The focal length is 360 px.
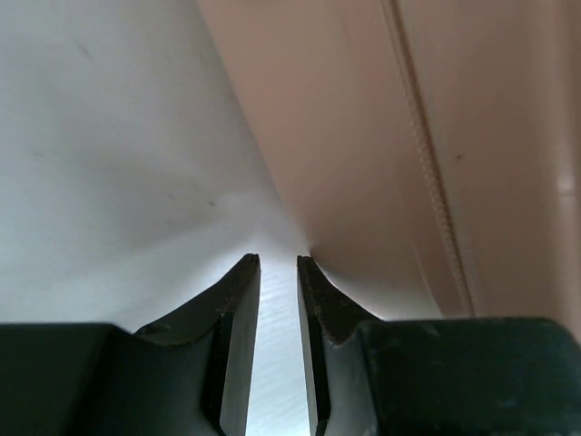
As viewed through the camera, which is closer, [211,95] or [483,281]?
[483,281]

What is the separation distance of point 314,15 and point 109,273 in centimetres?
11.3

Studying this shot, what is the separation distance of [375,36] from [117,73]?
0.313 ft

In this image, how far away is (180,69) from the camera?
14.1 centimetres

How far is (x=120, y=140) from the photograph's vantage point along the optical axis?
0.132 metres

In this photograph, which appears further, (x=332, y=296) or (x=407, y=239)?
(x=407, y=239)

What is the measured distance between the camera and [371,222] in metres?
0.124

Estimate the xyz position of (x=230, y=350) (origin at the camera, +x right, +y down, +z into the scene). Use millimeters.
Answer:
(-15, 30, 83)

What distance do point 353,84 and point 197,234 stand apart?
9.1 centimetres

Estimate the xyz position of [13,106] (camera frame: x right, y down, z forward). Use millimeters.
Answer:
(-90, -37, 113)

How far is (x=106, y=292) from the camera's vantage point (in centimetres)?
13.4

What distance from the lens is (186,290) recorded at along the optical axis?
0.152m

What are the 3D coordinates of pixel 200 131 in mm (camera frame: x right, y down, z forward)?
(-39, -38, 148)

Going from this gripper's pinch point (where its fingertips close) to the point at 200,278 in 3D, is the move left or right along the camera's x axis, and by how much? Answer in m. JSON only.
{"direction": "left", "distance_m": 0.035}

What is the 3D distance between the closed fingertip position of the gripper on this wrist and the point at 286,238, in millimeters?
31

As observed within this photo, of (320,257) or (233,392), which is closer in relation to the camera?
(233,392)

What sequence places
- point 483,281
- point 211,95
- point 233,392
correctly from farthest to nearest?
point 211,95
point 483,281
point 233,392

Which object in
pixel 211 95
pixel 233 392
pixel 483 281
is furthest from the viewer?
pixel 211 95

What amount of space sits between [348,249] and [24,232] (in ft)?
0.373

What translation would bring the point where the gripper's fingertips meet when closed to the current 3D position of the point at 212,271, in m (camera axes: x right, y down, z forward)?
(-0.030, 0.005, 0.009)

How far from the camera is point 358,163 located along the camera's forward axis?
11.1cm

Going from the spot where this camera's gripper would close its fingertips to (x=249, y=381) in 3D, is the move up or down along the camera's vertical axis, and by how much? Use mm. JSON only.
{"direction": "down", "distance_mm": 37}

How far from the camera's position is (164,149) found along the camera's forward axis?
14.1 centimetres

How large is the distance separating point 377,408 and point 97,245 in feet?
0.422

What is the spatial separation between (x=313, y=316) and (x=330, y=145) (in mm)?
56

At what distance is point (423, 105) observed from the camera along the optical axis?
90mm

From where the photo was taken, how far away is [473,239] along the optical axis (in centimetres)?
11.0
